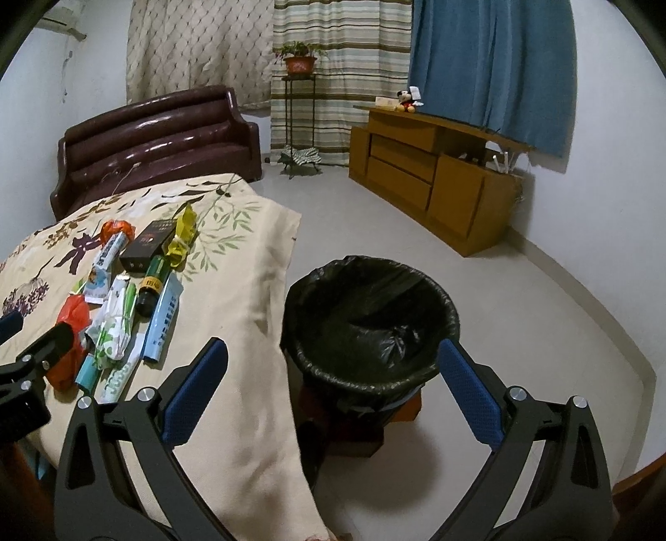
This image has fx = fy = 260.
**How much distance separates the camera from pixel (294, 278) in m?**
Estimated at 1.14 m.

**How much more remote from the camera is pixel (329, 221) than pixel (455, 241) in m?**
0.22 m more distance.

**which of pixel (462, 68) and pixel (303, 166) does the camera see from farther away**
I think pixel (303, 166).

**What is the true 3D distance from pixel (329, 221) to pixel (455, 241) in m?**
My estimate is 0.76 m.

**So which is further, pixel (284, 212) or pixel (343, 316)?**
That would be pixel (343, 316).

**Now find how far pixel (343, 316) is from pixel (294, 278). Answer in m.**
About 0.73 m apart.

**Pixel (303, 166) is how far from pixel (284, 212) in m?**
Roughly 2.34 m.

